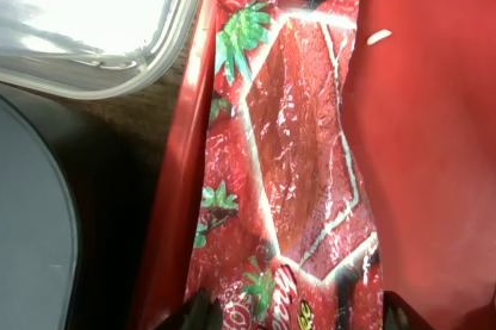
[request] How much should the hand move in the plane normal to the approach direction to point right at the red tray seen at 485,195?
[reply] Right: 5.0cm, up: 2.1cm
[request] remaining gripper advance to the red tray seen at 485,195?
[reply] 1.6cm
